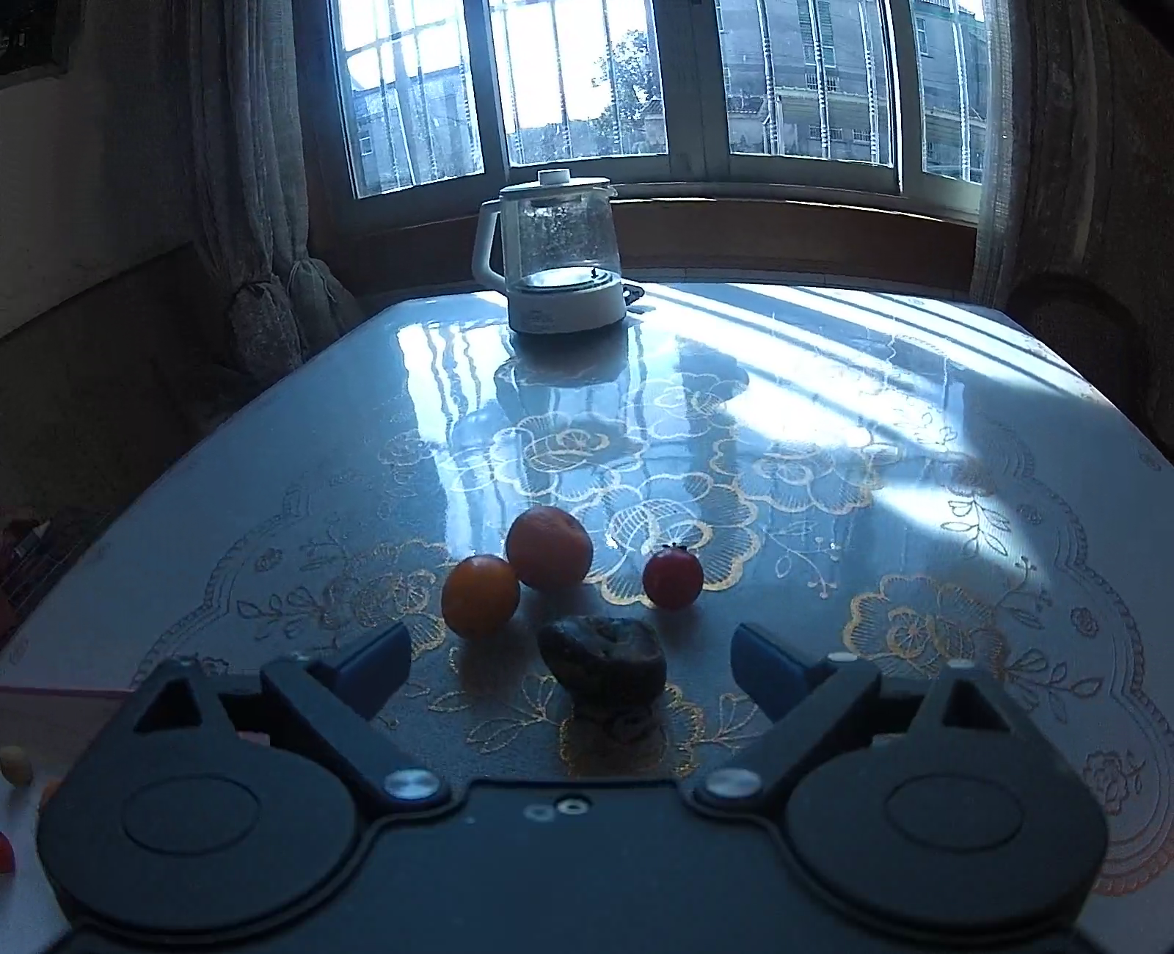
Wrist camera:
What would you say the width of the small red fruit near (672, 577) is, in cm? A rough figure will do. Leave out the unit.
3
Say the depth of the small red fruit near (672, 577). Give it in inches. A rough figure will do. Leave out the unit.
9
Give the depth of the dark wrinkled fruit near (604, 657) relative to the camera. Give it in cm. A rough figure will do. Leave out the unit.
19
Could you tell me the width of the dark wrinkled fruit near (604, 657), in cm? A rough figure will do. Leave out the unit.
4
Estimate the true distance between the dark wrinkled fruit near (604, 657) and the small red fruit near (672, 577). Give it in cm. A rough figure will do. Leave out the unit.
6
